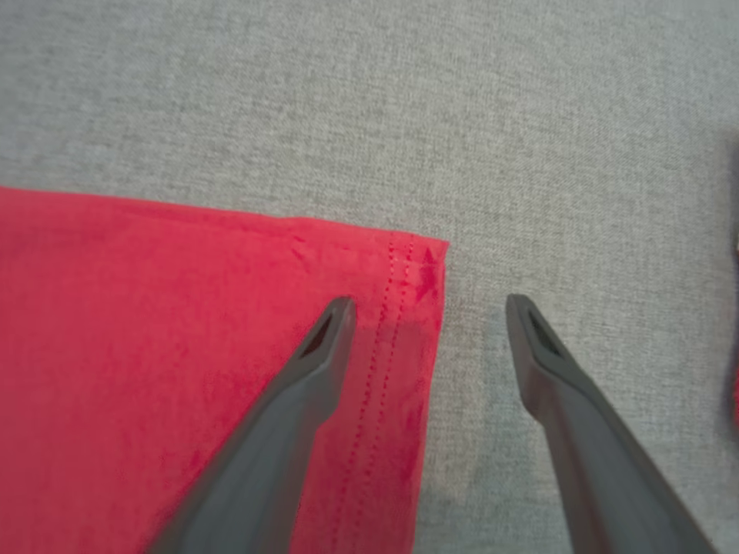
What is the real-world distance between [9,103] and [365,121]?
0.098 meters

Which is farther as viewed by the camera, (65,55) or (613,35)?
(613,35)

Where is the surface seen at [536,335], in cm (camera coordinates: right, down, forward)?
(4.0, 1.4, 8.8)

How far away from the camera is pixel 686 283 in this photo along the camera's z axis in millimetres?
124

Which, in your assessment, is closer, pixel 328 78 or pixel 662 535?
pixel 662 535

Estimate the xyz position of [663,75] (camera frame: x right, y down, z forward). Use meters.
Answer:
(0.121, -0.084, 0.140)

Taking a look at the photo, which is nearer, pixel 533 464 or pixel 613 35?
pixel 533 464

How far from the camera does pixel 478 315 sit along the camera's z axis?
0.374 feet

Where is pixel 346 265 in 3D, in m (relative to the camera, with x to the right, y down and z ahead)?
(-0.006, -0.003, 0.109)

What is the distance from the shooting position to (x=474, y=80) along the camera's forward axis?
0.421ft

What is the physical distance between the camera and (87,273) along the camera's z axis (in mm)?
102

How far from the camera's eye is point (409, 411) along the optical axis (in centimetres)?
10.6

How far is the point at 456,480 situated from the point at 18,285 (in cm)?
12.4

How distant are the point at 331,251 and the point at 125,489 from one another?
77 millimetres

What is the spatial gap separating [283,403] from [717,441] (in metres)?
0.147

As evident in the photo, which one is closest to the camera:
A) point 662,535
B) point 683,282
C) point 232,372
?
point 662,535

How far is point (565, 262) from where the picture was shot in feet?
0.393

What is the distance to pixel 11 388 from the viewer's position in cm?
9.7

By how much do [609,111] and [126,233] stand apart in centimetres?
16.4

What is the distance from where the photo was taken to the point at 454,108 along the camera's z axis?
0.410ft

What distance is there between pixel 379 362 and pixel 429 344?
1.5 centimetres

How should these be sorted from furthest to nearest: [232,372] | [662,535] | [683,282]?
1. [683,282]
2. [232,372]
3. [662,535]

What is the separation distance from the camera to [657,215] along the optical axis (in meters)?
0.127
